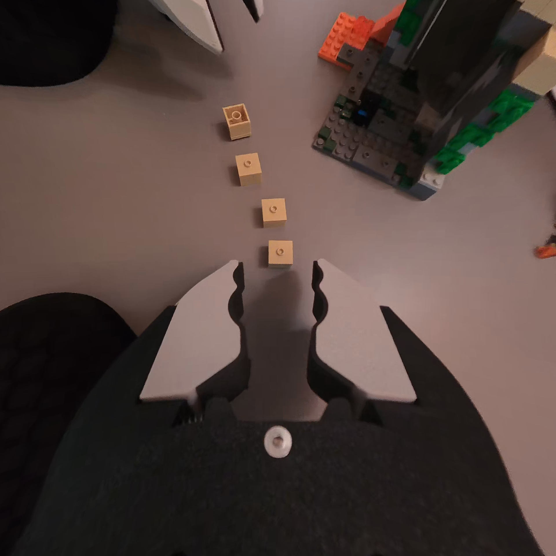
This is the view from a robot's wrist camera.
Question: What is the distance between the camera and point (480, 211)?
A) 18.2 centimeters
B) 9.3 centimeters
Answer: A

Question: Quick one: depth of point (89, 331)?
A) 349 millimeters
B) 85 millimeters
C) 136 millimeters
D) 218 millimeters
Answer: C

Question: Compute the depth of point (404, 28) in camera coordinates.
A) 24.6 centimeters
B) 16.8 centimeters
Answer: B

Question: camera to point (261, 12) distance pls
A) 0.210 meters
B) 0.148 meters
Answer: B

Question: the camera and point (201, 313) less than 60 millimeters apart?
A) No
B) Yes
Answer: A

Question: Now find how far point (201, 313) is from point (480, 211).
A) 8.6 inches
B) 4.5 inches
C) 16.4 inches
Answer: A

